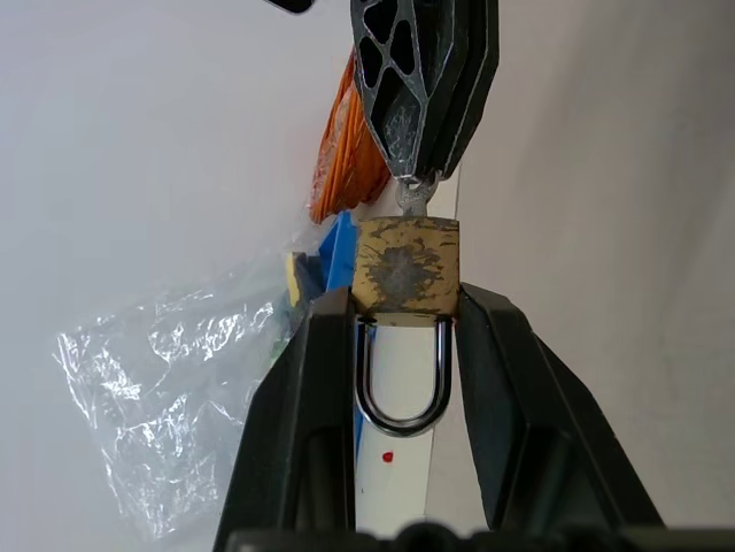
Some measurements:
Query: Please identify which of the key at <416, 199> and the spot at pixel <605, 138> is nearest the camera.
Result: The key at <416, 199>.
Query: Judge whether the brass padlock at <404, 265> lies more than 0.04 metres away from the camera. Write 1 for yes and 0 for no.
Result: 1
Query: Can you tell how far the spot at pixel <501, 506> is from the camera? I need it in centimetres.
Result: 6.8 centimetres.
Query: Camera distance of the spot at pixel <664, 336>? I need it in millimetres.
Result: 150 millimetres.
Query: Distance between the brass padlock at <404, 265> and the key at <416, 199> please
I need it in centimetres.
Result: 2.0 centimetres.
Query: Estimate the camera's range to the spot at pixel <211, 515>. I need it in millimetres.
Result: 479 millimetres.
